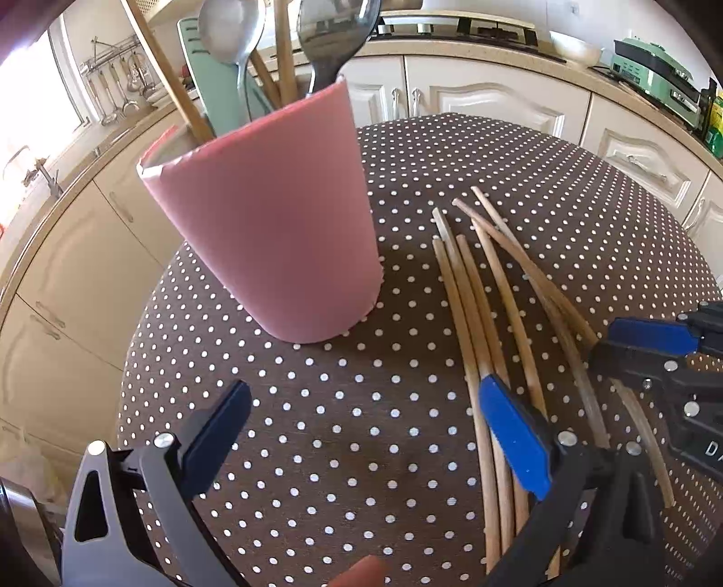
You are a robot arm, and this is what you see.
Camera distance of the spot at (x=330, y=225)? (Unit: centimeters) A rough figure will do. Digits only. 9
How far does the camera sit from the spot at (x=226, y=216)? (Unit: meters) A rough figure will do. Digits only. 0.07
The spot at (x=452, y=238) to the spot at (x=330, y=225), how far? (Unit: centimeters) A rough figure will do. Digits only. 10
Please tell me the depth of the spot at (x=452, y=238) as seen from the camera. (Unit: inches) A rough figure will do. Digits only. 7
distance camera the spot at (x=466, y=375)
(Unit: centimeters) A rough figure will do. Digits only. 12
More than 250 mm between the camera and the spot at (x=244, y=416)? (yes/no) no
